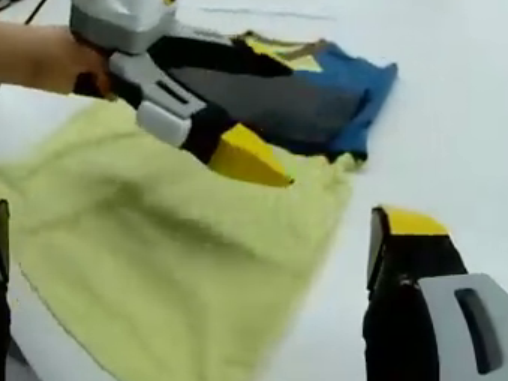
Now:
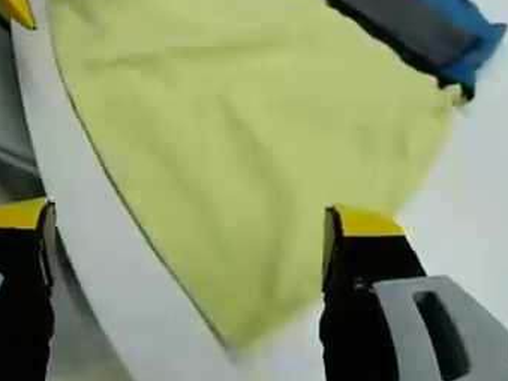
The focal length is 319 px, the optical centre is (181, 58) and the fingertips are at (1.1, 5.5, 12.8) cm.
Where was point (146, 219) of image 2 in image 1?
[95, 351]
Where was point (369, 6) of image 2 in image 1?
[251, 113]
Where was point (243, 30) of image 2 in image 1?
[144, 174]
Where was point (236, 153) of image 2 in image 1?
[153, 285]
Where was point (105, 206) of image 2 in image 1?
[60, 345]
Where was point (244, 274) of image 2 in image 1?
[183, 380]
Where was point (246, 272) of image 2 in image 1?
[183, 376]
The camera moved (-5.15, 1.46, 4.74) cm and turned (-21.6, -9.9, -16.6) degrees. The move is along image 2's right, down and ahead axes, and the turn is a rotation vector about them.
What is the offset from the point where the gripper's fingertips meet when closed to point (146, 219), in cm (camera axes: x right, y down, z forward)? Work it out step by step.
In image 1: (95, 351)
Lens distortion: too large to triangulate
Depth ≈ 16.5 cm
Right of the camera ≈ -2.0 cm
Down from the camera ≈ 9.2 cm
From the fingertips = (right, down, depth) - fingertips = (-2.0, 9.2, 16.5) - (1.1, 5.5, 12.8) = (-3.1, 3.7, 3.7) cm
Is that point where the fingertips would close? no
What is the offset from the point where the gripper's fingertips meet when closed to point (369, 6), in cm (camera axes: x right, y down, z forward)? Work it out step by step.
In image 1: (251, 113)
Lens distortion: too large to triangulate
Depth ≈ 26.0 cm
Right of the camera ≈ 17.7 cm
Down from the camera ≈ -4.9 cm
From the fingertips = (right, down, depth) - fingertips = (17.7, -4.9, 26.0) - (1.1, 5.5, 12.8) = (16.6, -10.4, 13.2) cm
Is that point where the fingertips would close? no
